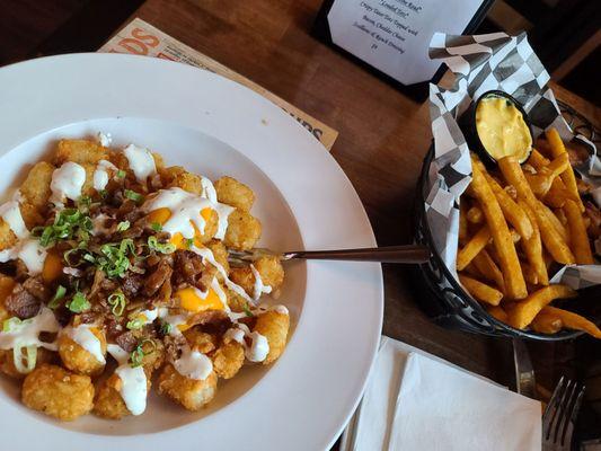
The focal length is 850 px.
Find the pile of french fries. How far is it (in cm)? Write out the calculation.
Pixel: (524, 237)
Edge pixels: (524, 327), (538, 142)
Span in pixels = √((538 - 524)² + (327 - 142)²) = 186 px
Actual span ≈ 13.4 cm
Depth = focal length × actual span / span in pixels = 850 × 13.4 / 186 = 61.2 cm
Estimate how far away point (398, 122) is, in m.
0.747
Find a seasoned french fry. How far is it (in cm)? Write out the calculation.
Pixel: (498, 235)
Edge pixels: (473, 156), (521, 298)
Span in pixels = √((521 - 473)² + (298 - 156)²) = 150 px
Actual span ≈ 10.5 cm
Depth = focal length × actual span / span in pixels = 850 × 10.5 / 150 = 59.5 cm
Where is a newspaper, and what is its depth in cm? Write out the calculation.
Pixel: (191, 56)
Edge pixels: (121, 29), (337, 133)
Span in pixels = √((337 - 121)² + (133 - 29)²) = 240 px
Actual span ≈ 19.8 cm
Depth = focal length × actual span / span in pixels = 850 × 19.8 / 240 = 70.1 cm
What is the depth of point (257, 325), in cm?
57.4
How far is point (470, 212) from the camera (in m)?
0.616
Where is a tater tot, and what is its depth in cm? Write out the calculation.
Pixel: (58, 392)
Edge pixels: (23, 385), (93, 399)
Span in pixels = √((93 - 23)² + (399 - 385)²) = 71 px
Actual span ≈ 4.4 cm
Depth = focal length × actual span / span in pixels = 850 × 4.4 / 71 = 52.7 cm
